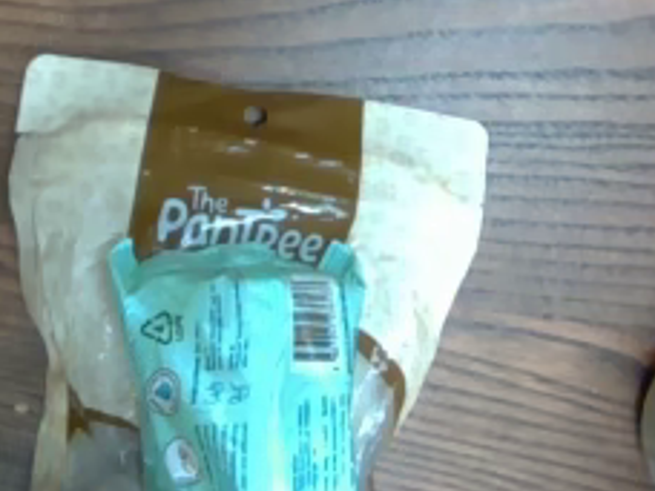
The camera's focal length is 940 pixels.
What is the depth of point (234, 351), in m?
0.264
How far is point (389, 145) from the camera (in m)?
0.304
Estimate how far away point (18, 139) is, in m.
0.305
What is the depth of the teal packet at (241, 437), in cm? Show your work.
Physical size: about 5.9 cm
Edges: (140, 440), (347, 435)
Apparent size = sqrt((347 - 140)^2 + (440 - 435)^2) = 207 px
Distance from the camera = focal length * physical size / apparent size = 940 * 5.9 / 207 = 26.8 cm
